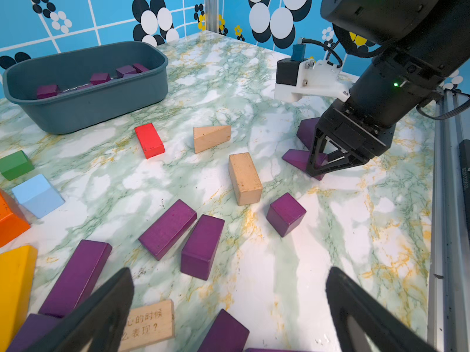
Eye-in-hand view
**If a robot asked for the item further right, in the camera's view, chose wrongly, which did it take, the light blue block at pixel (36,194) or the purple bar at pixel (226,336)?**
the light blue block

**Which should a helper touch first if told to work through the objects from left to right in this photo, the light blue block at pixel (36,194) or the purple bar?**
the light blue block

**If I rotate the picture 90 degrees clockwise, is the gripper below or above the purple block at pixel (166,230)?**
below

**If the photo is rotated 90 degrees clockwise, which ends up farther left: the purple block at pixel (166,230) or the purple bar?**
the purple bar

